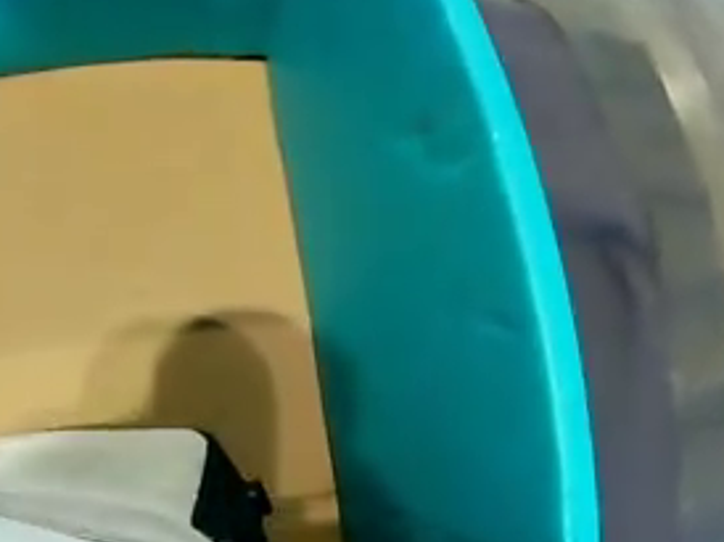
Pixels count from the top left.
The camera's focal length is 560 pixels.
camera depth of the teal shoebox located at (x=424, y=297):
13.6 cm
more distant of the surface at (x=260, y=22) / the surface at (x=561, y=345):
The surface at (x=260, y=22)
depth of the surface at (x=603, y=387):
26.8 cm
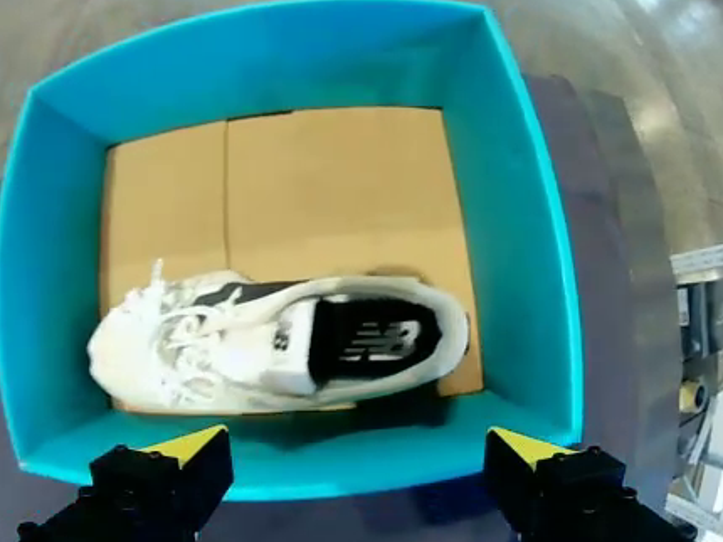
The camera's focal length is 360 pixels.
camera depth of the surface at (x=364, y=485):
14.7 cm
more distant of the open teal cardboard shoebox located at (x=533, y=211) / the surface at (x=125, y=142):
The surface at (x=125, y=142)
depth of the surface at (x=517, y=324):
22.6 cm
